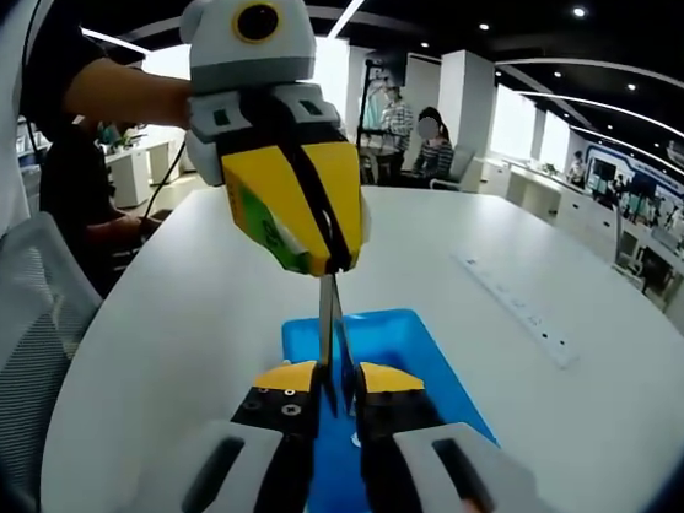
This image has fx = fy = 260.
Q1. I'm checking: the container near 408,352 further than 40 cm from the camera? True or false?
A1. False

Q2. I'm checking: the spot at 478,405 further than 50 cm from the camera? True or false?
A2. False

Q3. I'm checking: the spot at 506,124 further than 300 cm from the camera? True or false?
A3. True

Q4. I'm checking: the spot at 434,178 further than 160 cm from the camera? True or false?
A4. True

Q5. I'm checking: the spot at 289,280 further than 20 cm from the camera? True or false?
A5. True

